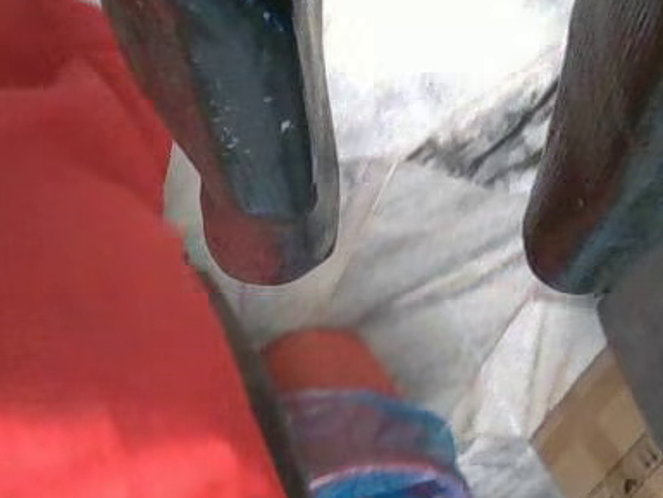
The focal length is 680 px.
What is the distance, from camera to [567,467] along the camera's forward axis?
105.8cm

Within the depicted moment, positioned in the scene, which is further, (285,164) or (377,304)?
(377,304)

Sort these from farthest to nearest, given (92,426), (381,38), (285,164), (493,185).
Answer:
(493,185)
(381,38)
(92,426)
(285,164)

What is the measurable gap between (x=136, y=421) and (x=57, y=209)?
0.500 feet

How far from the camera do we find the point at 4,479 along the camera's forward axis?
0.270 m

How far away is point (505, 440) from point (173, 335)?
0.897 metres

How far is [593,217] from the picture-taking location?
0.252ft

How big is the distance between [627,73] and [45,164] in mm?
422

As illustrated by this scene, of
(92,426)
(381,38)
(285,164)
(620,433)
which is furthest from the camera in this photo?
(620,433)

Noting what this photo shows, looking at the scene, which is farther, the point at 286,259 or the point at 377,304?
the point at 377,304

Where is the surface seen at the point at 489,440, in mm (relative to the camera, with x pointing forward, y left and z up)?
(1122, -268, -323)

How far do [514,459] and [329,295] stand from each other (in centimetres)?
54.1

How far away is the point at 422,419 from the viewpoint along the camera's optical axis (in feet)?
2.461

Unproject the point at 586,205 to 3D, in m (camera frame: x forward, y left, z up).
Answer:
(0.078, -0.030, 0.005)

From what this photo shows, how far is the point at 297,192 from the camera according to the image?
7.4 centimetres

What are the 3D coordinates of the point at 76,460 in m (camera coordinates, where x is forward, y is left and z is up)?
(0.286, 0.105, -0.088)

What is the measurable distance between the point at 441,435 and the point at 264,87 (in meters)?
0.746

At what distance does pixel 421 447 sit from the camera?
71.6 centimetres

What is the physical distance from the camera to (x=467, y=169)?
0.810 m

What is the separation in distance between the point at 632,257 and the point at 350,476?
634 millimetres

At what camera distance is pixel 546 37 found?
730 millimetres

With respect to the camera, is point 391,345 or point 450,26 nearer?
point 450,26

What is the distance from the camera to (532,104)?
2.545 feet
